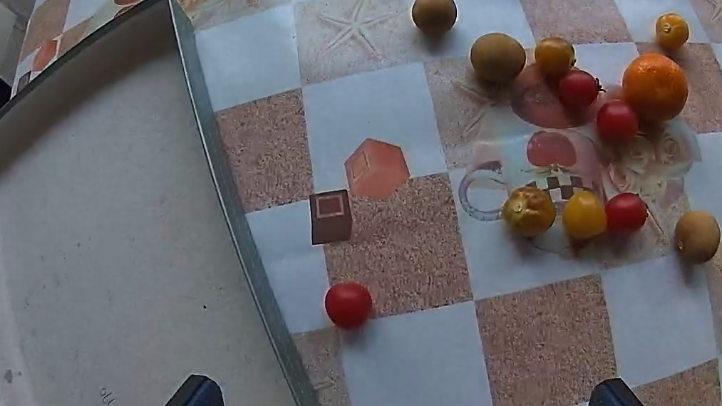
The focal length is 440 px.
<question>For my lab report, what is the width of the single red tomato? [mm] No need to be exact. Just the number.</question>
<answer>22</answer>
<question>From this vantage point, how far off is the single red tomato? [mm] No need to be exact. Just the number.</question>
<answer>190</answer>
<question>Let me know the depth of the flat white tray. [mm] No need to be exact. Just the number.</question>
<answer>208</answer>
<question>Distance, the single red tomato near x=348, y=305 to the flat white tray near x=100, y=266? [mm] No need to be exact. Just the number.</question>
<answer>150</answer>
